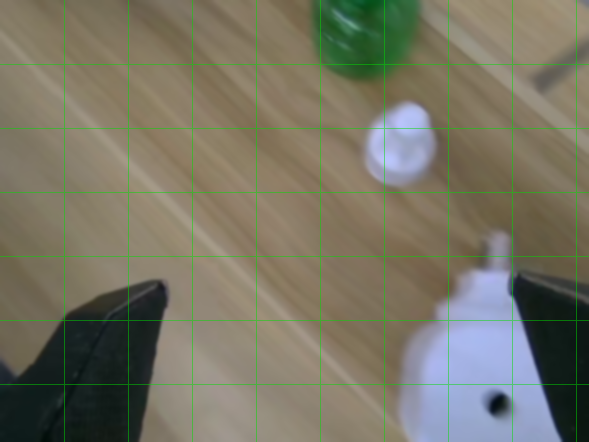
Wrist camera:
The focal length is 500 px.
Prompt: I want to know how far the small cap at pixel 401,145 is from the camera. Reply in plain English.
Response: I'd say 19.2 centimeters.

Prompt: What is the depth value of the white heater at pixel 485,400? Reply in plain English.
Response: Maybe 15.9 centimeters.

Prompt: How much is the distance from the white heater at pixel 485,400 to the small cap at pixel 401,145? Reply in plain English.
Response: Around 9.6 centimeters, point to point.

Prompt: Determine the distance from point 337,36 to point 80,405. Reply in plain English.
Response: Roughly 17.6 centimeters.

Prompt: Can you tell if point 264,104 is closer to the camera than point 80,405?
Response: No

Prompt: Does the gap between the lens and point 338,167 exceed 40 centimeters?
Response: No

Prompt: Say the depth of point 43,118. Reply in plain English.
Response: Looks like 22.3 centimeters.

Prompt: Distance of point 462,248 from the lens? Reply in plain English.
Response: Close to 20.8 centimeters.

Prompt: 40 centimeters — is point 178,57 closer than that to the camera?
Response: Yes

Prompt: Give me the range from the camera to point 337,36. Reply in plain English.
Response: Its depth is about 20.2 centimeters.

